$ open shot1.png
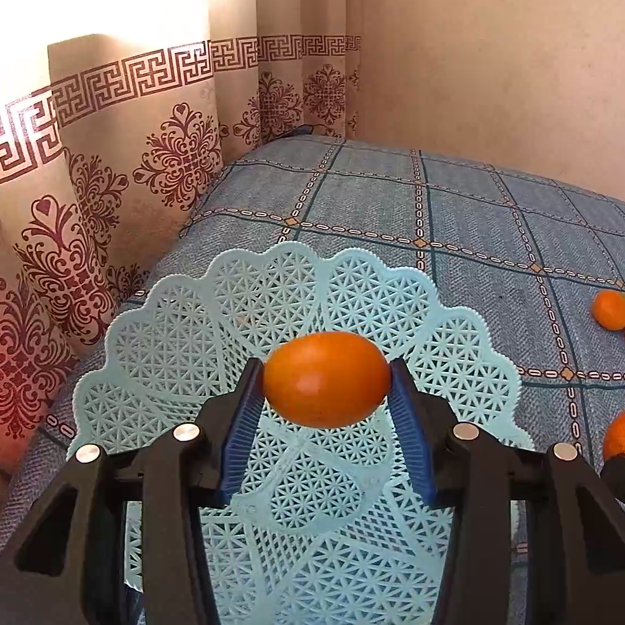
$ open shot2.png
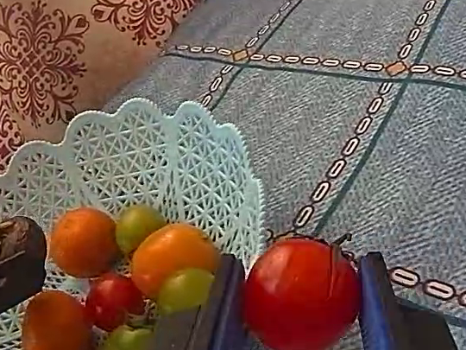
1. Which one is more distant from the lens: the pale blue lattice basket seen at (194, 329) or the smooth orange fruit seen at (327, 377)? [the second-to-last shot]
The pale blue lattice basket.
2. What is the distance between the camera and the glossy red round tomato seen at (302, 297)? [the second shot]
110 mm.
